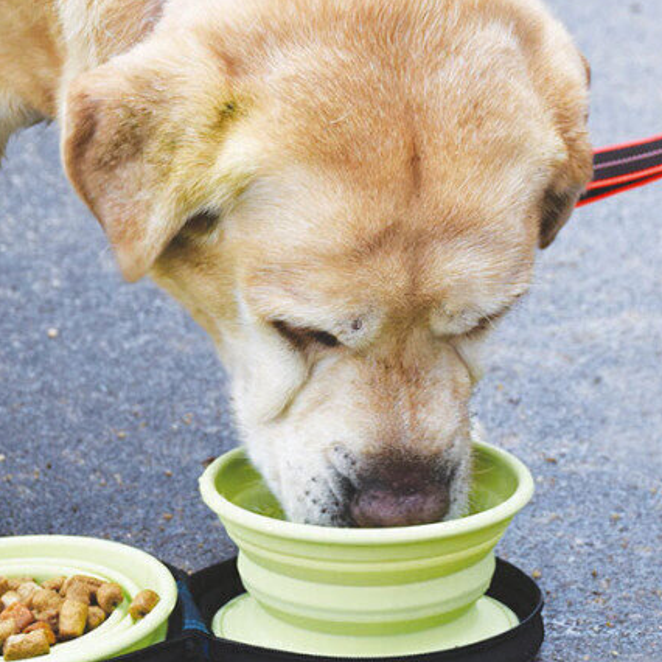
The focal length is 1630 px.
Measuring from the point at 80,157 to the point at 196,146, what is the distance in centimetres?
18

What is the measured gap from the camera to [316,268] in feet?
8.00

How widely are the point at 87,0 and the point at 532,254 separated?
885 mm

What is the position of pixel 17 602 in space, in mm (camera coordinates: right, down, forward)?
(-494, 427, 2584)

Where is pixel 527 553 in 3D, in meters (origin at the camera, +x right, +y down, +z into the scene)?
(0.37, 0.42, 3.12)

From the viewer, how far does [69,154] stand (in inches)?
95.8

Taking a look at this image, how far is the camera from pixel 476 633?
105 inches

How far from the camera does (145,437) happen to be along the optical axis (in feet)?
11.7

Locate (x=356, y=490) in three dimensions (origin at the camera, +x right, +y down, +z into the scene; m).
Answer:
(0.04, 0.24, 2.51)

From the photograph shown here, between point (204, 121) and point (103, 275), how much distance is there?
6.85 feet

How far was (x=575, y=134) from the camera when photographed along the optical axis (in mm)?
2648

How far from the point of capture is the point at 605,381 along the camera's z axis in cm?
389

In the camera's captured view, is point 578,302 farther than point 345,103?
Yes

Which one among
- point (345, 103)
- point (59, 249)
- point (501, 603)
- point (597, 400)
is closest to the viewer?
point (345, 103)

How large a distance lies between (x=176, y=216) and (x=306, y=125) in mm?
255

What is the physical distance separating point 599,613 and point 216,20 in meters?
1.25

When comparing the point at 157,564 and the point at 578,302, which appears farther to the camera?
the point at 578,302

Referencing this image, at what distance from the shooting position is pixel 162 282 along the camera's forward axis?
9.24ft

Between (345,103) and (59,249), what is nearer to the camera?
(345,103)

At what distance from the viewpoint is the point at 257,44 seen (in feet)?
7.98

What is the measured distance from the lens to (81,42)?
2820 mm

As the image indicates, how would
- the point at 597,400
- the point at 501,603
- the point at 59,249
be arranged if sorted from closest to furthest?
the point at 501,603 < the point at 597,400 < the point at 59,249

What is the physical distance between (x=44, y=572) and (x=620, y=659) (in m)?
0.97
